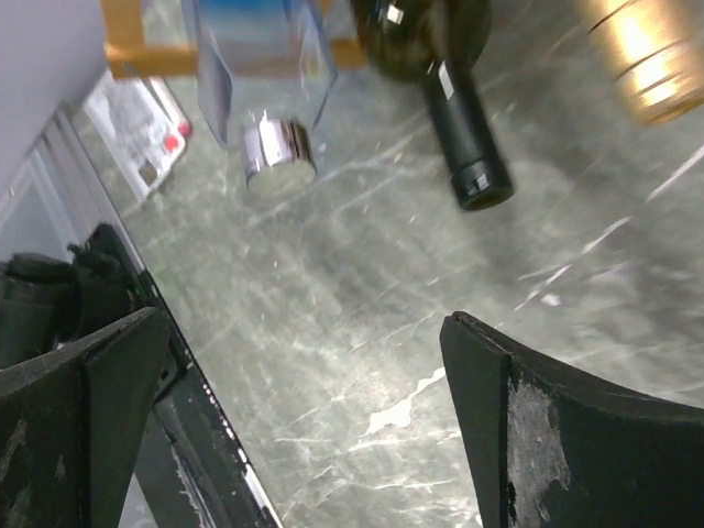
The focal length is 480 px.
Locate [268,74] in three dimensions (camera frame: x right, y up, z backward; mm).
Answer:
(-37, 84, -209)

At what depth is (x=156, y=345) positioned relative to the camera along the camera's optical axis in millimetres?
139

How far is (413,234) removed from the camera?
342 millimetres

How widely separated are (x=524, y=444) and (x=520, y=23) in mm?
316

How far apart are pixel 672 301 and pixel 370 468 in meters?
0.213

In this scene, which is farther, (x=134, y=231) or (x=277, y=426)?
(x=134, y=231)

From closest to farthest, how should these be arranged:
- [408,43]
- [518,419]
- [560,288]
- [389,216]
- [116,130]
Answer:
[518,419] < [408,43] < [560,288] < [389,216] < [116,130]

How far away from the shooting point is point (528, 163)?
1.028 ft

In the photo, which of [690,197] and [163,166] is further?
[163,166]

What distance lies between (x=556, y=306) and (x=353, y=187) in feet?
0.544

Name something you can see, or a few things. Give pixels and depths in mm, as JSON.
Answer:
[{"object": "blue bottle", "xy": [260, 44], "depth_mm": 213}]

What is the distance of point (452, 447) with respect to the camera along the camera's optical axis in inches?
12.28

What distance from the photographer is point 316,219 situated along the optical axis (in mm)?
381

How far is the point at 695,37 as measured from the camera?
15.9 centimetres

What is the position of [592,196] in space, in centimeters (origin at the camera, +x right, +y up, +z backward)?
(14.4, 4.1, -29.5)

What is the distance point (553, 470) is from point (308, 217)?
0.319m

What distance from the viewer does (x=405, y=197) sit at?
34.9 centimetres

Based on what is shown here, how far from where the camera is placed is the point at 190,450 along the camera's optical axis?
405mm
